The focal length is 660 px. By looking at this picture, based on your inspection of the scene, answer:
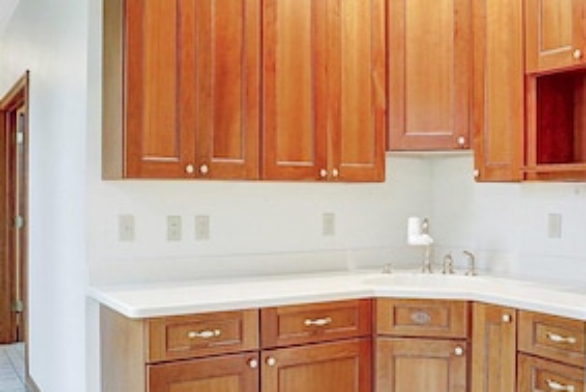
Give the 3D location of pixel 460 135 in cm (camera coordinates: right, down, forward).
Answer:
(82, -29, 330)

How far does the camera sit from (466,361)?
281 centimetres

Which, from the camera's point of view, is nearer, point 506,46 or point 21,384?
point 506,46

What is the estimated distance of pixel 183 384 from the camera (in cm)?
243

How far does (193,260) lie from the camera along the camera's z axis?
310 cm

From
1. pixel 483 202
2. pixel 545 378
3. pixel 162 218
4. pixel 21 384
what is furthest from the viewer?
pixel 21 384

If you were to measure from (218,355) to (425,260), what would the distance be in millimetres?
1610

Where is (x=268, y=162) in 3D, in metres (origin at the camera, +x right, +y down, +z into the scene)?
(-0.12, -0.15, 3.02)

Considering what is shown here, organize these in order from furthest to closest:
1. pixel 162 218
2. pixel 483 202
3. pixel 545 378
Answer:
pixel 483 202 > pixel 162 218 > pixel 545 378

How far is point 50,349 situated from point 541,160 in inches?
106

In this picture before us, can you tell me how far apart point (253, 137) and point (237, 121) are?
0.36ft

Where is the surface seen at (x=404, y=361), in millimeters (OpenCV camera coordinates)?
(474, 709, 2868)

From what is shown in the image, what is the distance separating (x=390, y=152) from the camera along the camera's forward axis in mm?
3432

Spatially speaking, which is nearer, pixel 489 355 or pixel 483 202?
pixel 489 355

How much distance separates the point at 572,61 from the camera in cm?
284

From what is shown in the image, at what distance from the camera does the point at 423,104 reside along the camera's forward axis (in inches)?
132

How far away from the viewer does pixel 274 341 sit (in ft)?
8.64

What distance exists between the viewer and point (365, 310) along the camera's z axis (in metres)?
2.86

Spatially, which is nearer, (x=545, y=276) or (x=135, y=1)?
(x=135, y=1)

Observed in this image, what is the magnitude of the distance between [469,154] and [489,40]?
2.24 ft

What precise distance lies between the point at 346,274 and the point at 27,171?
223cm

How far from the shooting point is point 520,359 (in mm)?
2614

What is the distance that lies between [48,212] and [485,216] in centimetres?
237
